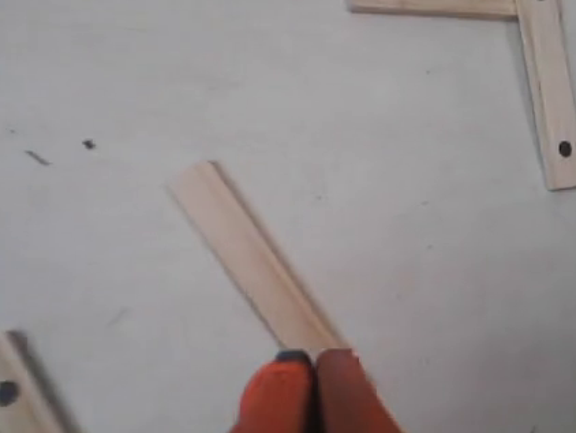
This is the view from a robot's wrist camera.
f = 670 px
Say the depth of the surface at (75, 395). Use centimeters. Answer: Somewhere near 23.0 cm.
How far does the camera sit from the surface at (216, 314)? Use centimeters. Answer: I'd estimate 25.0 cm.
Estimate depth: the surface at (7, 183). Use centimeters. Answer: The surface at (7, 183) sits about 23.7 cm away.
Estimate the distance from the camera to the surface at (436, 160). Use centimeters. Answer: The depth is 28.9 cm.
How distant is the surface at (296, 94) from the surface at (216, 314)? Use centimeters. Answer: Approximately 9.5 cm.
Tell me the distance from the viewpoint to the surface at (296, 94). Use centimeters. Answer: 27.6 cm from the camera.
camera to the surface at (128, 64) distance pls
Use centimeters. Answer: Around 25.8 cm.
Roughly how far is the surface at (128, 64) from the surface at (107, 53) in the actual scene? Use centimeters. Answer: Roughly 0.9 cm.
